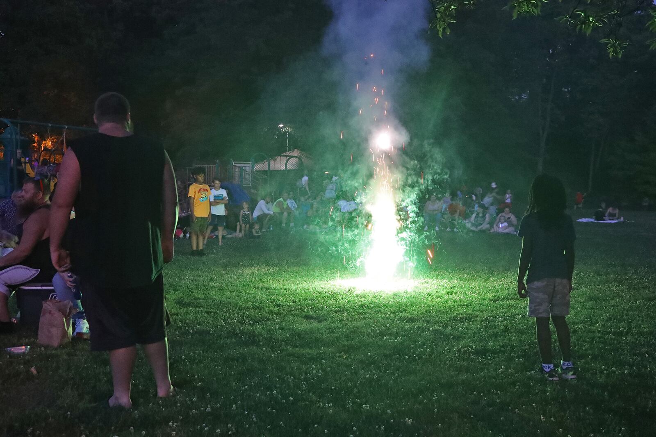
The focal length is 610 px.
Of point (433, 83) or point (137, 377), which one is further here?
point (433, 83)

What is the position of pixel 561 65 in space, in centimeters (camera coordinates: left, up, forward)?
(-1951, 1278, 5066)

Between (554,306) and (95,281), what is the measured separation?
379 centimetres

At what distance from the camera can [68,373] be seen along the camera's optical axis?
204 inches

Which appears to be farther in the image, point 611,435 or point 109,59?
point 109,59

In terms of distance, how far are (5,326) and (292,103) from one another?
76.3 feet

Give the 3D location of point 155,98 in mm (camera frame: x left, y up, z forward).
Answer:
(10422, 7250, 36594)

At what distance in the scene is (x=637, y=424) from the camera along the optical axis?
4.29 metres

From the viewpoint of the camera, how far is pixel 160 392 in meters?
4.53

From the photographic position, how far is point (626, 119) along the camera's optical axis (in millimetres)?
49438

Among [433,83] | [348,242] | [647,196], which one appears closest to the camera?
[348,242]

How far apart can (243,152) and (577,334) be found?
28.8 m

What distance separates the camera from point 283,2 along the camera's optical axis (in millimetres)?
33219

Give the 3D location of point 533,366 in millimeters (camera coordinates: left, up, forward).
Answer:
(-1903, -1372, 5602)

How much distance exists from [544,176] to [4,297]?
5.61 meters

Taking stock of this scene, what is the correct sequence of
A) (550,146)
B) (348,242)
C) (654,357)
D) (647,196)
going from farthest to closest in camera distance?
1. (550,146)
2. (647,196)
3. (348,242)
4. (654,357)

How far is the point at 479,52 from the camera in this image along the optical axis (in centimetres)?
3048

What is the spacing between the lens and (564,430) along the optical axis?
4156 mm

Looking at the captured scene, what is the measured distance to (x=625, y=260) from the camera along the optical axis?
1370cm

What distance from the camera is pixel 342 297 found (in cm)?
886

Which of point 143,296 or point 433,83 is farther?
point 433,83

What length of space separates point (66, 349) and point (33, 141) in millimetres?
24310

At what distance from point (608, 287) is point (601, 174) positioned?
47.9 meters
